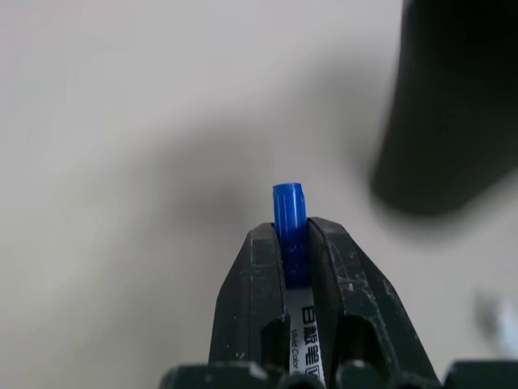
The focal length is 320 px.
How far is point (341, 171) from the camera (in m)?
0.196
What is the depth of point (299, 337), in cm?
8.9
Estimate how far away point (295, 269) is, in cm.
9.3
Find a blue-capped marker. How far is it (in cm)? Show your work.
Position in the image: (288, 196)
Endpoints: (288, 183), (295, 288)
Apparent size = sqrt((295 - 288)**2 + (288 - 183)**2) = 105 px
Actual size ~ 3.2 cm
Distance = focal length * actual size / apparent size = 320 * 3.2 / 105 = 9.8 cm
